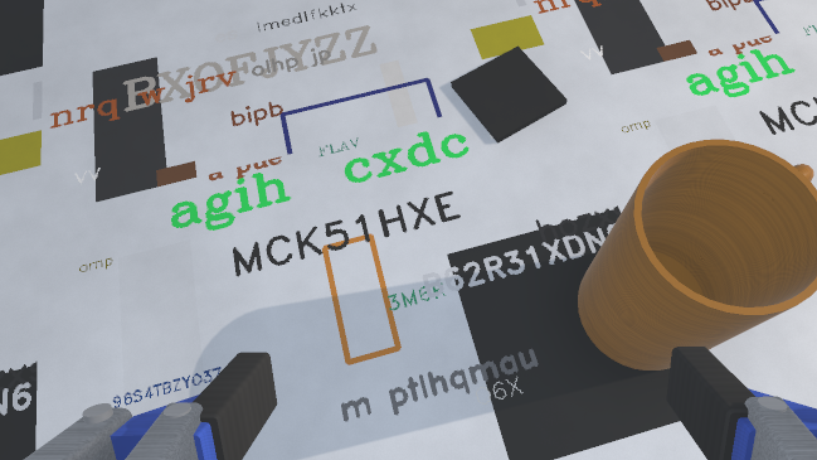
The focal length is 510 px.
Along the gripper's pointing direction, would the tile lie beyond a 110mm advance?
Yes
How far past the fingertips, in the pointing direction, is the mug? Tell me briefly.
Close to 164mm.
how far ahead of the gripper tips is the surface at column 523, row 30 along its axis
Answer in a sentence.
The surface at column 523, row 30 is 318mm ahead.
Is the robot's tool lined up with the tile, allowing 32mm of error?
No
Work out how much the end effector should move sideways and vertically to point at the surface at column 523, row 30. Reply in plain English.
42mm right and 118mm up to line up with the surface at column 523, row 30.
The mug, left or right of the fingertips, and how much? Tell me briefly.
Close to 134mm right.
